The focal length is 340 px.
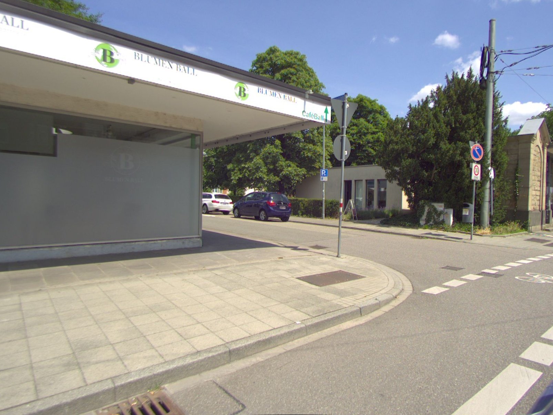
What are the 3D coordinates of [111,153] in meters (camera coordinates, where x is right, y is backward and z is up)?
(-3.40, -7.26, 1.07)

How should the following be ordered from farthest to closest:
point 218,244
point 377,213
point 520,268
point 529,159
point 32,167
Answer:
point 377,213 → point 529,159 → point 218,244 → point 520,268 → point 32,167

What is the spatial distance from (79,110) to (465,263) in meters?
8.55

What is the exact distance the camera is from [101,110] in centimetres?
710

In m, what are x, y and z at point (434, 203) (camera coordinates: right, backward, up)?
(7.13, -15.15, 0.16)

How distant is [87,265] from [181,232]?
7.65ft

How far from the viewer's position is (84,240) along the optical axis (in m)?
6.99

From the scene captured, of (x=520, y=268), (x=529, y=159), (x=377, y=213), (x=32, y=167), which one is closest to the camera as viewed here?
(x=32, y=167)

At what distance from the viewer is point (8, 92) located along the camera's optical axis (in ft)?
20.3

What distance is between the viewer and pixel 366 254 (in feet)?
27.9

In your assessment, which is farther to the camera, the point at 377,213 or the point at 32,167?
the point at 377,213

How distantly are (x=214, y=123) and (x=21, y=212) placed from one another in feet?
15.2

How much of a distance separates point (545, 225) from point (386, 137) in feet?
30.1

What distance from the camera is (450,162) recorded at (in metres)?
16.5

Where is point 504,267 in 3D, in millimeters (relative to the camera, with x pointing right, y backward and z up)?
(4850, -7073, -1218)

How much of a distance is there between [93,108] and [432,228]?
1331cm

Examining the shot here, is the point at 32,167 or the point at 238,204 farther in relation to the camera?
the point at 238,204

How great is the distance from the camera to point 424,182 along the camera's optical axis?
1584 centimetres

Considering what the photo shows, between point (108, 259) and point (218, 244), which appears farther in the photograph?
point (218, 244)

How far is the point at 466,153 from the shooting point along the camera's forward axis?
14.1 meters

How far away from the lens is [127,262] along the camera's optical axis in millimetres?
6533

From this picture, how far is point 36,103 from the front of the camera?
21.2 feet

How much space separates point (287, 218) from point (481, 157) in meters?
9.98
